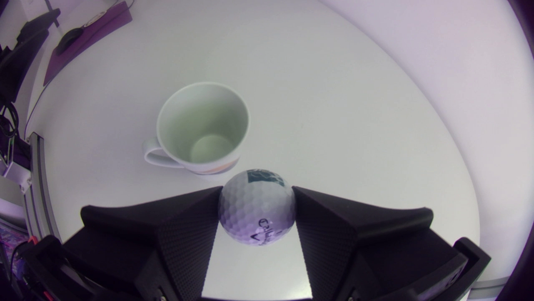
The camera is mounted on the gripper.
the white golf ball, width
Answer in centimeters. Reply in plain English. Side to side, the width of the white golf ball is about 4.8 cm.
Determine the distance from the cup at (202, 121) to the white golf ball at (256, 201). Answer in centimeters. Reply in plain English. The Euclidean distance from the cup at (202, 121) to the white golf ball at (256, 201) measures 13.8 cm.
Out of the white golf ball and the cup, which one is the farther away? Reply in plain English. Out of the white golf ball and the cup, the one further from the camera is the cup.
